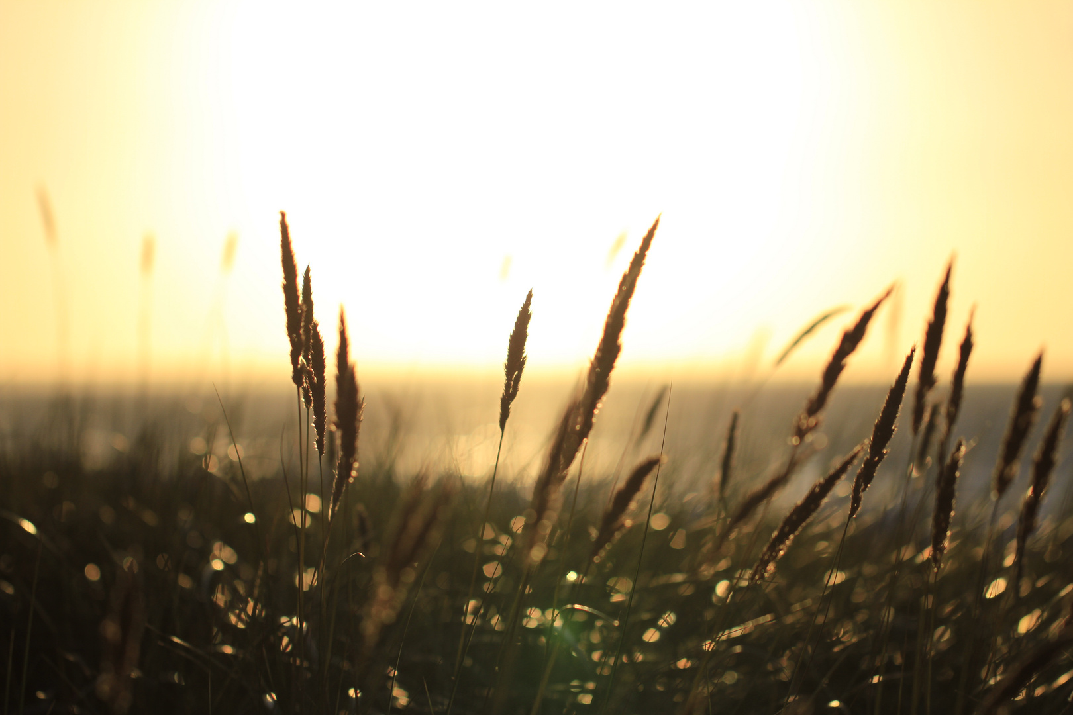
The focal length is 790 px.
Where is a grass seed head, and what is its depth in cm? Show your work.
Pixel: (604, 355)
Opposite edges: (563, 471), (658, 218)
Apparent size = √((658 − 563)² + (471 − 218)²) = 270 px
Physical size ≈ 19.0 cm
Distance = focal length × physical size / apparent size = 790 × 19.0 / 270 = 55.6 cm
